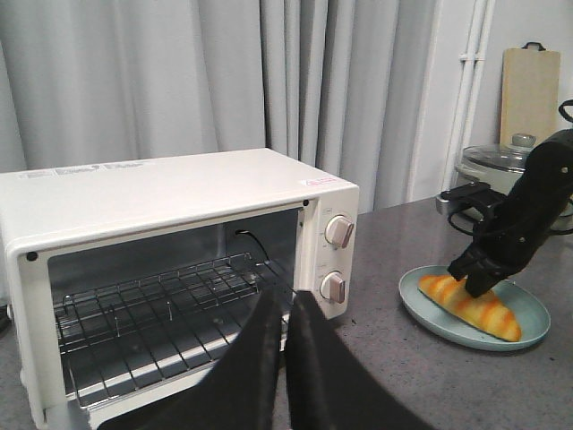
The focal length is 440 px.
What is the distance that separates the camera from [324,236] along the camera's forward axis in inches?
19.43

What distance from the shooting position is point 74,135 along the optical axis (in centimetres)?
62.0

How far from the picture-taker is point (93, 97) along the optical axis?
0.621 m

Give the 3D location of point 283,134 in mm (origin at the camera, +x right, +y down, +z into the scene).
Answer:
(-7, -117, 826)

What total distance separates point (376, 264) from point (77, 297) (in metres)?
0.464

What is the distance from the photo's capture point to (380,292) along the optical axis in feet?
2.220

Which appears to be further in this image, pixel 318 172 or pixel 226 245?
pixel 226 245

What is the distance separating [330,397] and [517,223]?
52.1 centimetres

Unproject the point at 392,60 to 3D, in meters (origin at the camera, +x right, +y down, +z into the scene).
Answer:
(0.225, -0.291, 0.944)

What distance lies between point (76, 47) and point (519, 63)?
1012 millimetres

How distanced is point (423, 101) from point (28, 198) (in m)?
0.854

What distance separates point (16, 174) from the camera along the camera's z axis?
479mm

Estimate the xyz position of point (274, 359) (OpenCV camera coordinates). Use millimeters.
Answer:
(-2, 30, 81)

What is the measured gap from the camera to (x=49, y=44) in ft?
1.904

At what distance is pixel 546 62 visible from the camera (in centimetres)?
115.3

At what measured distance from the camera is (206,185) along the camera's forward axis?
1.576 feet

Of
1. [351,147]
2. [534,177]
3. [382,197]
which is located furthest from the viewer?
[382,197]

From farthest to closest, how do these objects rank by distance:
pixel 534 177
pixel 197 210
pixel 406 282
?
pixel 406 282, pixel 534 177, pixel 197 210

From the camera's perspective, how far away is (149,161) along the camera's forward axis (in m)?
0.554

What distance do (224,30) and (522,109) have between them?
32.78 inches

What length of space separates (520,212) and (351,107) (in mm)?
485

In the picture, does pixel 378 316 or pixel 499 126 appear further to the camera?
pixel 499 126

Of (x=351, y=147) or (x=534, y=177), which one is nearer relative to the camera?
(x=534, y=177)
